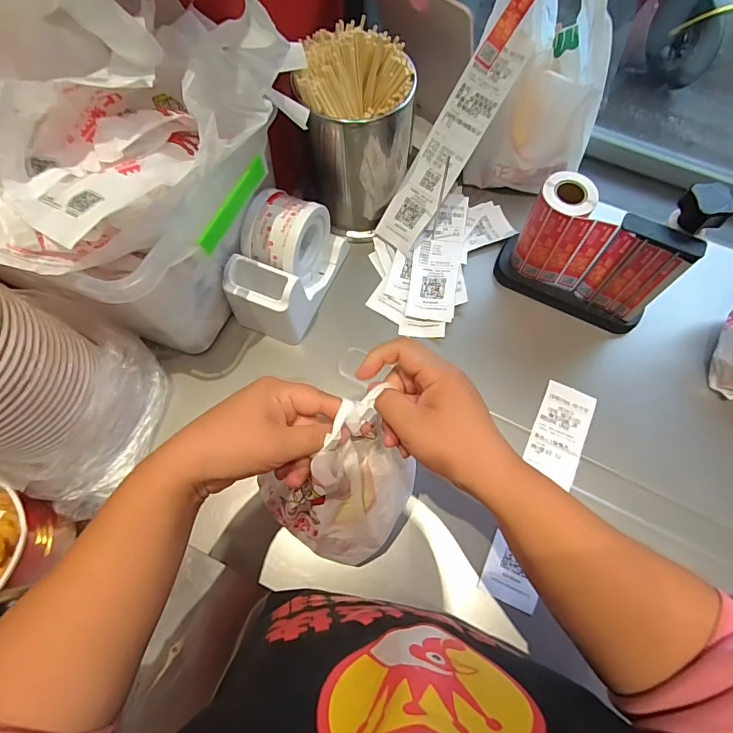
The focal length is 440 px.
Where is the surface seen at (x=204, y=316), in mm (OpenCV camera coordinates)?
(-166, -51, 459)

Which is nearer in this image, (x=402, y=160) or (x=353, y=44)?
(x=353, y=44)

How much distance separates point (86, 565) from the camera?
0.246 m

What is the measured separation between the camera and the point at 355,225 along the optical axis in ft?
1.857

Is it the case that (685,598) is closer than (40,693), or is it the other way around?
(40,693)

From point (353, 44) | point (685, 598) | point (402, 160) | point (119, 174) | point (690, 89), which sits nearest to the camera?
point (685, 598)

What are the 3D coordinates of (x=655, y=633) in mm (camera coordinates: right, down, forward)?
(161, 149, 234)

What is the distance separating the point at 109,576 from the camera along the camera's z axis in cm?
24.6

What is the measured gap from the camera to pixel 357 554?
39.5 centimetres

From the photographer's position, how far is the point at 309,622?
11.74 inches

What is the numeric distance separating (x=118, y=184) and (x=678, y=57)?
2.739 meters

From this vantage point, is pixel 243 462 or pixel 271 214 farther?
pixel 271 214

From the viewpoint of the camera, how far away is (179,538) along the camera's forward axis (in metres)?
0.282

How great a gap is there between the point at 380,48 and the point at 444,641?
52.2 centimetres

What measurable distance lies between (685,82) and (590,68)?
2333 millimetres

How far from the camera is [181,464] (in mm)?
267

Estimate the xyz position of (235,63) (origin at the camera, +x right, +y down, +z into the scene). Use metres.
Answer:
(-0.102, -0.237, 0.347)

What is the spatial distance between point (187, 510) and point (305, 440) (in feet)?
0.275

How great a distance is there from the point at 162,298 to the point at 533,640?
46.5cm

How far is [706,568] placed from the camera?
426 millimetres

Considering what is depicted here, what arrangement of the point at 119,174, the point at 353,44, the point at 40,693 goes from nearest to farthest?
the point at 40,693 < the point at 119,174 < the point at 353,44

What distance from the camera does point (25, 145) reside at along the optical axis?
321mm

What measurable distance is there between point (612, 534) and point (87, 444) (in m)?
0.438
